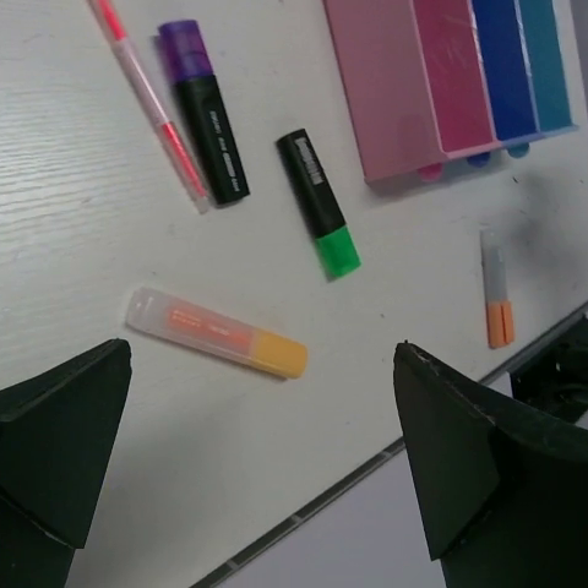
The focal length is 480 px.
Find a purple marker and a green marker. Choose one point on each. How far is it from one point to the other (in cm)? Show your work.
Purple marker: at (203, 110), depth ≈ 27.8 cm
Green marker: at (319, 202), depth ≈ 33.0 cm
Gap across the image ≈ 8.3 cm
Depth gap = 33.0 − 27.8 = 5.2 cm
Total distance = √(gap across the image² + depth gap²) = √(8.3² + 5.2²) = 9.8 cm
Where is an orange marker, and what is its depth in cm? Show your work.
Location: (218, 333)
Opposite edges: (128, 305), (305, 364)
Size in pixels = √((305 − 128)² + (364 − 305)²) = 187 px
Real size ≈ 11.7 cm
Depth = focal length × real size ÷ size in pixels = 480 × 11.7 ÷ 187 = 30.0 cm
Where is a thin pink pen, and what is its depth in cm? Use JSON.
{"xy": [151, 104], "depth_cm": 27.1}
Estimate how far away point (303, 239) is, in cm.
33.8
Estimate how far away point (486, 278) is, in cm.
47.3
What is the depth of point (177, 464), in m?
0.28
